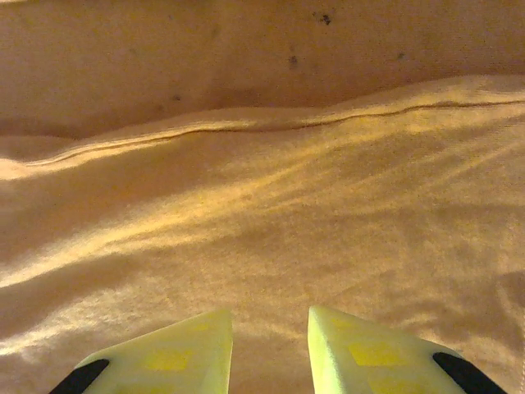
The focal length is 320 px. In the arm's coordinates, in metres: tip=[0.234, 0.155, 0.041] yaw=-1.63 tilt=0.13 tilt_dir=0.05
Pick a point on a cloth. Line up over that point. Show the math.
Cloth: at (372, 207)
Going straight down, the gripper lands at: (270, 269)
Offset right in the picture ≈ 0.037 m
Offset up in the picture ≈ 0.024 m
Picture right, in the arm's axes = (cos(yaw), sin(yaw)) = (cos(-1.63), sin(-1.63)) = (-0.059, -0.998)
Picture up, in the arm's axes = (-sin(yaw), cos(yaw)) = (0.998, -0.059)
Move = offset right * picture right + offset up * picture up = 0.037 * (-0.059, -0.998) + 0.024 * (0.998, -0.059) = (0.022, -0.038) m
Goal = tip + move = (0.234, 0.155) + (0.022, -0.038) = (0.256, 0.117) m
Distance to move = sqrt(0.022^2 + (-0.038)^2) = 0.044 m
Lined up already (within 0.02 m)? 0.044 >= 0.02, so no
